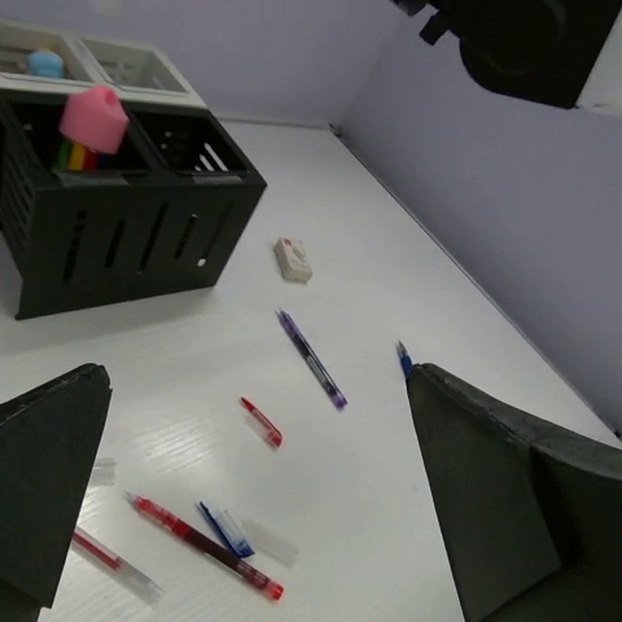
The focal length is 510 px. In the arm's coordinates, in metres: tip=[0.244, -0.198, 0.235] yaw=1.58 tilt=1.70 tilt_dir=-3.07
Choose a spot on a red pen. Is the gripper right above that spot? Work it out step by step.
Red pen: at (271, 434)
Where the gripper would land: (103, 608)
Offset right in the image: about 0.101 m
Offset up in the image: about 0.143 m
Image right, in the arm's axes = (cos(yaw), sin(yaw)) = (cos(1.58), sin(1.58)) = (-0.009, 1.000)
Image up, in the arm's axes = (-sin(yaw), cos(yaw)) = (-1.000, -0.009)
Move = offset right * image right + offset up * image up = 0.101 * (-0.009, 1.000) + 0.143 * (-1.000, -0.009) = (-0.144, 0.100) m
New position = tip + move = (0.244, -0.198) + (-0.144, 0.100) = (0.100, -0.098) m
Length of the move = sqrt((-0.144)^2 + 0.100^2) = 0.175 m
Lined up (within 0.02 m)? 0.175 >= 0.02, so no
